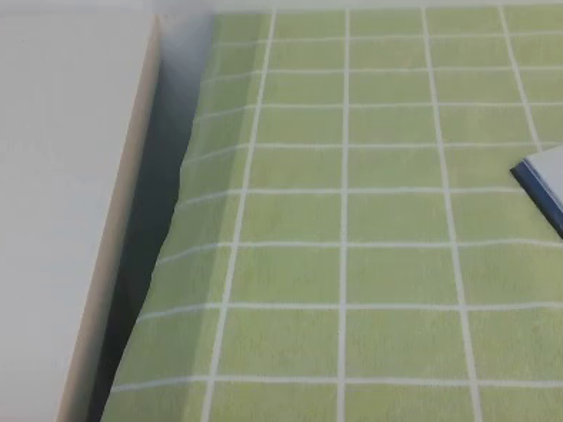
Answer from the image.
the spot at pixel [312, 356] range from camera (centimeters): 33.9
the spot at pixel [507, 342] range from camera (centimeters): 33.7
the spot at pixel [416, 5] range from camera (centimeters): 57.2
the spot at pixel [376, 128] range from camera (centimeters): 46.4
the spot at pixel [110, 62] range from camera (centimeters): 54.1
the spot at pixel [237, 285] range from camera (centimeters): 36.8
